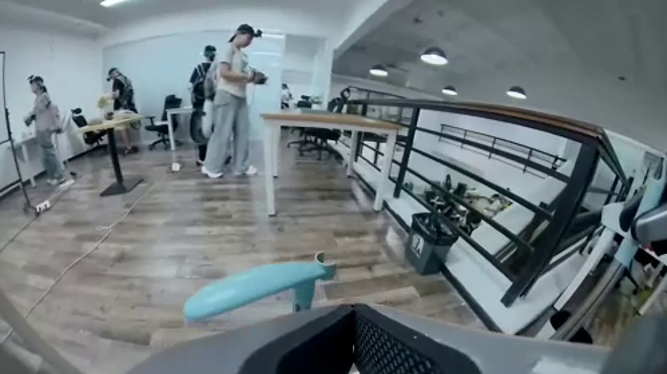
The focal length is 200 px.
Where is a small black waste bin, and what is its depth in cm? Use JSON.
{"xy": [431, 242], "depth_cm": 104.6}
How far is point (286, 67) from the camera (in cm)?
498.1
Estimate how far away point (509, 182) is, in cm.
553.7
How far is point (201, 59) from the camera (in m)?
3.036
